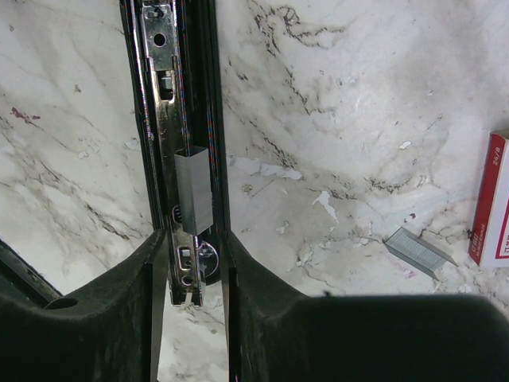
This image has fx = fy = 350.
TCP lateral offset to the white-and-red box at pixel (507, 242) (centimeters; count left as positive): -14.7
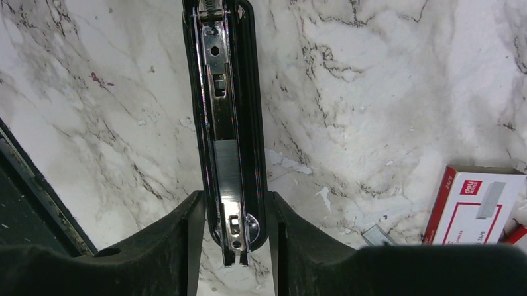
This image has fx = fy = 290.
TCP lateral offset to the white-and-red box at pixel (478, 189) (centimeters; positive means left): -14.2
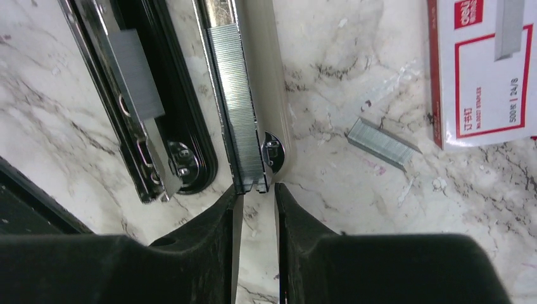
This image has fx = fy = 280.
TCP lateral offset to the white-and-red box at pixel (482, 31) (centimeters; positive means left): -8.9
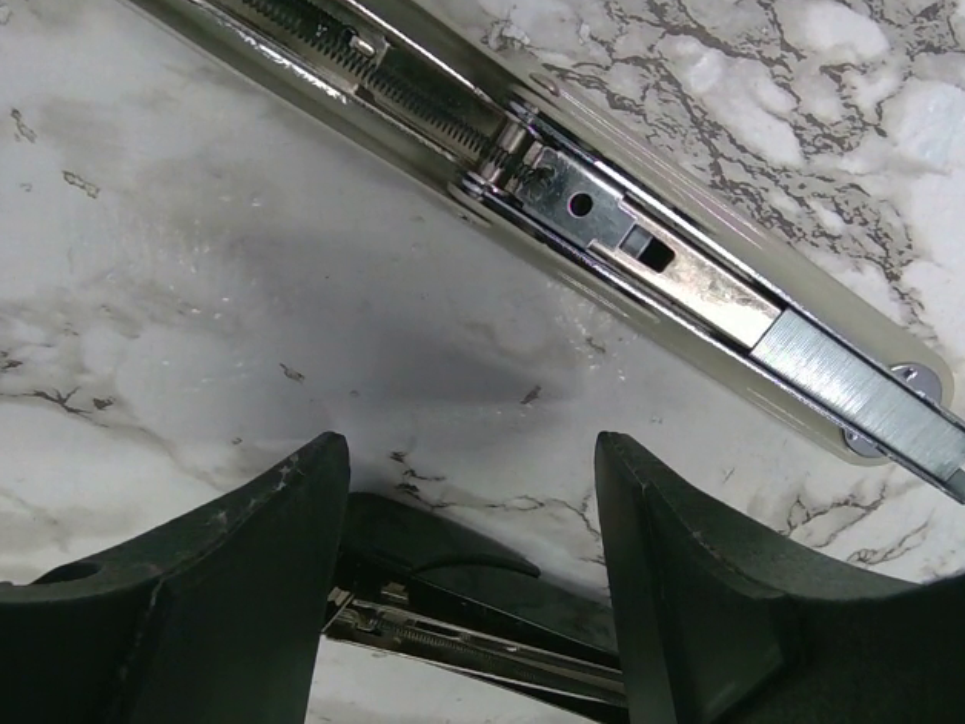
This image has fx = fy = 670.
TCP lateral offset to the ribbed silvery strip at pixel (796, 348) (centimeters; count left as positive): -6.6
